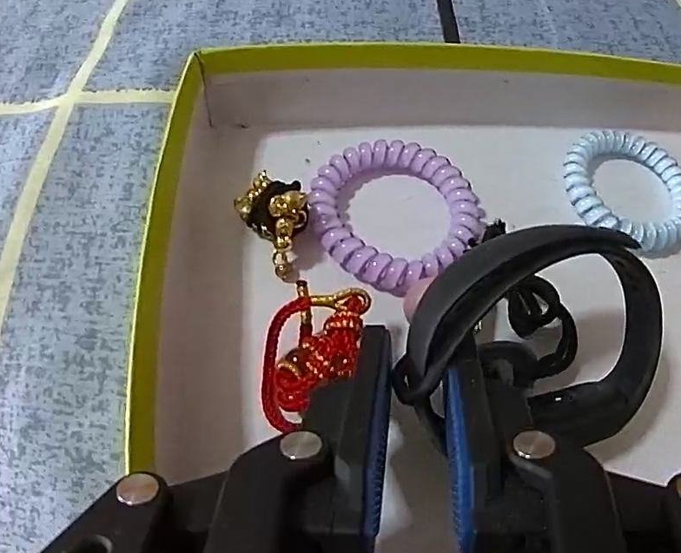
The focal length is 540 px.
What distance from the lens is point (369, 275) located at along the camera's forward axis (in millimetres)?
149

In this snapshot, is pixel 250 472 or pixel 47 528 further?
pixel 47 528

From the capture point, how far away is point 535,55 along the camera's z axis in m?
0.16

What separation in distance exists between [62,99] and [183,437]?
0.14 m

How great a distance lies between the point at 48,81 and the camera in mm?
192

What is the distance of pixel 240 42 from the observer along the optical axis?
20.3 cm

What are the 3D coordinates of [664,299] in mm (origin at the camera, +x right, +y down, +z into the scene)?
(104, 10, 151)

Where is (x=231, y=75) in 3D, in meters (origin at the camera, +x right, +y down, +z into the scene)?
(-0.037, -0.064, 0.162)

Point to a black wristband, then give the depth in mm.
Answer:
(641, 330), 122 mm

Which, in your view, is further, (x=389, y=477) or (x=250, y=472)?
(x=389, y=477)

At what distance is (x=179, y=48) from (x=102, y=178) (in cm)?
7.0

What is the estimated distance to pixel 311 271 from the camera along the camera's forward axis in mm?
154

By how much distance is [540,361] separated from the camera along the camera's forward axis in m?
0.13

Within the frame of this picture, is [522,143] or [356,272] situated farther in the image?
[522,143]

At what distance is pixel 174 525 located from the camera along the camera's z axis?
72 millimetres

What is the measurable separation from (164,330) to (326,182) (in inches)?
2.66

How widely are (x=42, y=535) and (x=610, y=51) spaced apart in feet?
0.94

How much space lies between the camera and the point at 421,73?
16.6cm

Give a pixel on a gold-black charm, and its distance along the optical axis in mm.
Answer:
(269, 204), 147 mm
